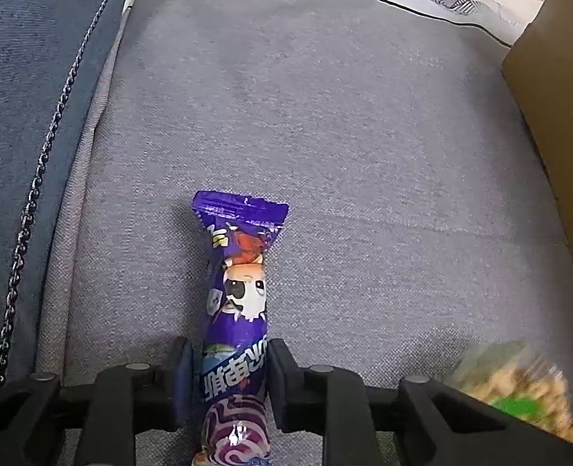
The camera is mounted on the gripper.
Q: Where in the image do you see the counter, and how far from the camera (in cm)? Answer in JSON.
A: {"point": null, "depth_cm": null}
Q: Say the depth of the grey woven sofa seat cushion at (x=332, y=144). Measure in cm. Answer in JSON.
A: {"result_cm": 23.5}
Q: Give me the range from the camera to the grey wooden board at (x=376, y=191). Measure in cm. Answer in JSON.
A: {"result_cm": null}
